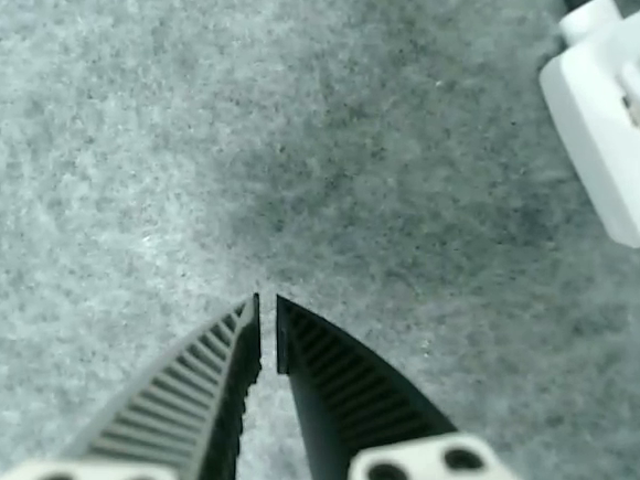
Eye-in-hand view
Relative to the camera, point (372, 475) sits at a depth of 2.8 in.
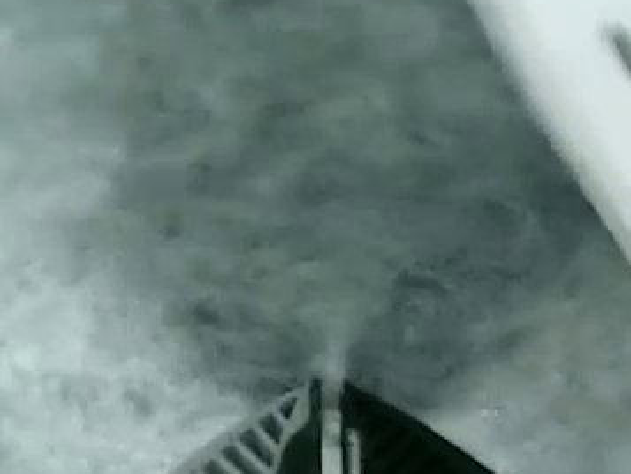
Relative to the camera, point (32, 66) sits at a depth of 4.0 in.
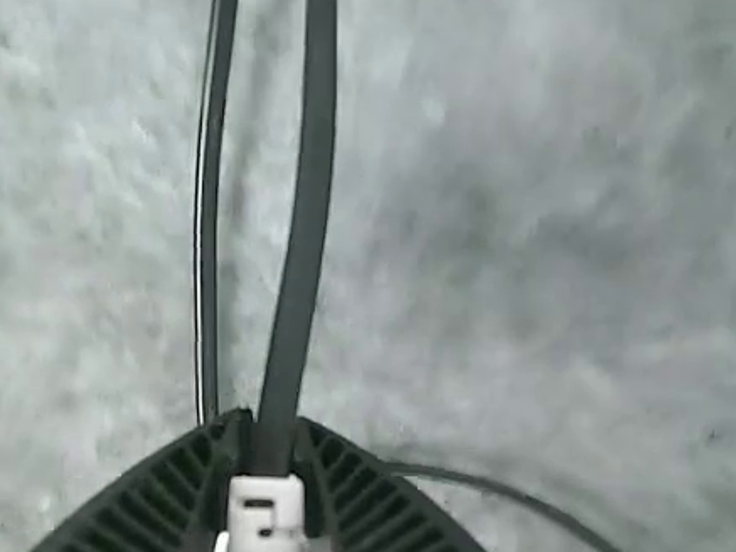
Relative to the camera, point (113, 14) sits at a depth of 6.6 in.
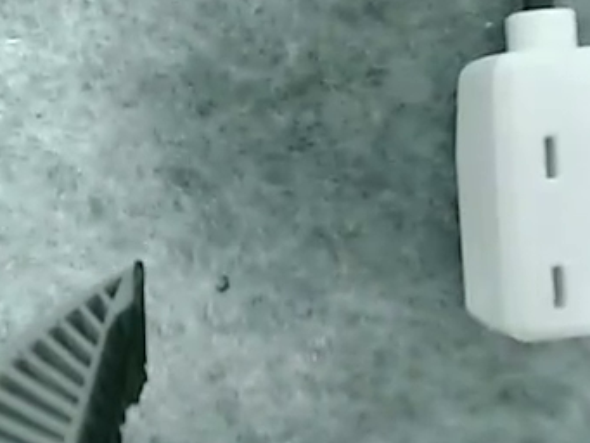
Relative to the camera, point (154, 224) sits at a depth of 5.8 in.
